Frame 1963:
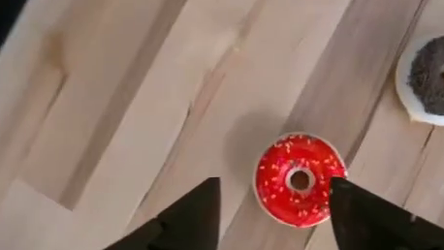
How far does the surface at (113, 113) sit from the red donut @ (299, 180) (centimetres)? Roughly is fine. Approx. 12 cm.
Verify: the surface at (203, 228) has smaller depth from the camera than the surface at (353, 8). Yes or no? Yes.
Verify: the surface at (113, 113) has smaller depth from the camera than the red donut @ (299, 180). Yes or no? No.
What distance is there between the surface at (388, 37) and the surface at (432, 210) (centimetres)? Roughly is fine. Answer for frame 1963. Approx. 10 cm.
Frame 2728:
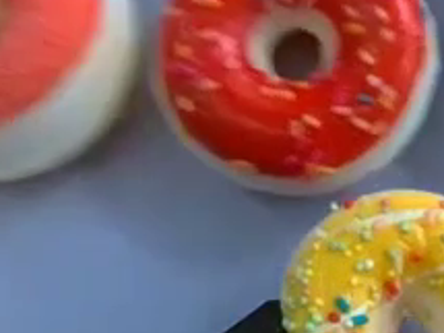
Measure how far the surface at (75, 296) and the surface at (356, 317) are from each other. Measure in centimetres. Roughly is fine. Approx. 6 cm.
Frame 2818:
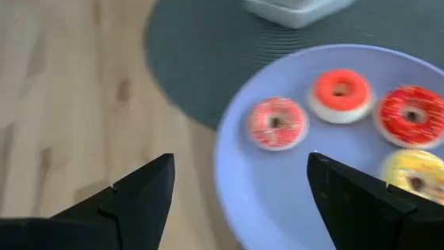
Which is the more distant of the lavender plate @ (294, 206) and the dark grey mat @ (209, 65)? The dark grey mat.
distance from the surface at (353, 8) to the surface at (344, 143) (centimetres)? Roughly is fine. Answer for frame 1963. Approx. 8 cm.
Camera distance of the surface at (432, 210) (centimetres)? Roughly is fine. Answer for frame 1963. Approx. 17 cm.
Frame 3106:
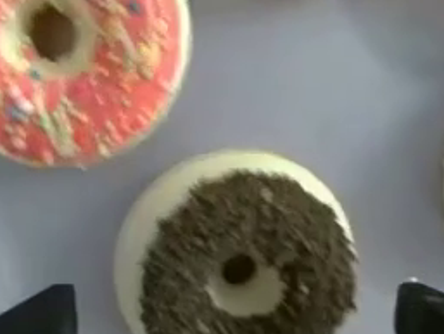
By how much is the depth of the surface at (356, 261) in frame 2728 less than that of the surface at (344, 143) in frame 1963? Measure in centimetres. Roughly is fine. 9 cm.
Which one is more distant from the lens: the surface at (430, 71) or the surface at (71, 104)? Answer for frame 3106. The surface at (430, 71).
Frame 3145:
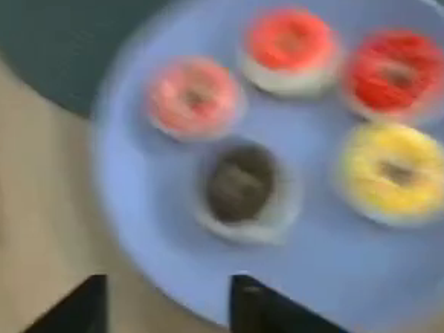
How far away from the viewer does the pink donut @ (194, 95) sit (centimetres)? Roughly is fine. Approx. 27 cm.
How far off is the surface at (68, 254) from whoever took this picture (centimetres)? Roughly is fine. Approx. 27 cm.
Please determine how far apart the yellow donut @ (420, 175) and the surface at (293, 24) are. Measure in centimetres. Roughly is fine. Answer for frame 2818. Approx. 18 cm.
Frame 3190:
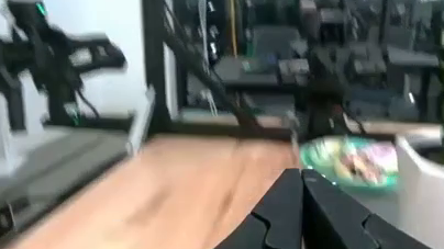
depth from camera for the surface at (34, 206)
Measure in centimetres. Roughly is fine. Approx. 52 cm.
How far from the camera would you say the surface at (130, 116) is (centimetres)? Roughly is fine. Approx. 86 cm.
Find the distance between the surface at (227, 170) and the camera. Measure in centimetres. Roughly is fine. Approx. 64 cm.
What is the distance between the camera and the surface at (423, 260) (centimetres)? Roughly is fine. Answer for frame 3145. Approx. 25 cm.
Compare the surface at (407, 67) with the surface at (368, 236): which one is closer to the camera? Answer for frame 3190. The surface at (368, 236).
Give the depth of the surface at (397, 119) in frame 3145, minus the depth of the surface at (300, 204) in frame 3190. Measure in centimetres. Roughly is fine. 18 cm.
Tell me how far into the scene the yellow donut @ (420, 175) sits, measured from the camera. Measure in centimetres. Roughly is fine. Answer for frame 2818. Approx. 17 cm.
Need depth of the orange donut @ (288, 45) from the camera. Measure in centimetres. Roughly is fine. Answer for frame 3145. Approx. 28 cm.
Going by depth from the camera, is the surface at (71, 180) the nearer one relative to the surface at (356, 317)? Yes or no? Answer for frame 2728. No.
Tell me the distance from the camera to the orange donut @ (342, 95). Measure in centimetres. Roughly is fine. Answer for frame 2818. Approx. 21 cm.
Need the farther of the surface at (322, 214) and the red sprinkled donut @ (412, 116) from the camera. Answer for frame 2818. The red sprinkled donut @ (412, 116).
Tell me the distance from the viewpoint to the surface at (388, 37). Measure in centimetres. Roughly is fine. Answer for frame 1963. Approx. 18 cm.
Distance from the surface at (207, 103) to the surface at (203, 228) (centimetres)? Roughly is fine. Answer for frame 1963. Approx. 13 cm.
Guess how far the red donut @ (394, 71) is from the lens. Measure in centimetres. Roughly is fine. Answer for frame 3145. Approx. 27 cm.
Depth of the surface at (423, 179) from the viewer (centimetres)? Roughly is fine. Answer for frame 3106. Approx. 13 cm.
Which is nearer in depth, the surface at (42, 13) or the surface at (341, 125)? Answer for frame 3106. The surface at (42, 13).
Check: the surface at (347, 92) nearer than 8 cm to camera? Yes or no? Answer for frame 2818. No.
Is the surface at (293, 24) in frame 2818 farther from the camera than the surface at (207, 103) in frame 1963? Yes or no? Yes.
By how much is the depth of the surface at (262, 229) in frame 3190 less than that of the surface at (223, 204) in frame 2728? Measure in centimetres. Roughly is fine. 6 cm.
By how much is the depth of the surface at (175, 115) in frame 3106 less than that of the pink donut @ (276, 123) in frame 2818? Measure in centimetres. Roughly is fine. 10 cm.
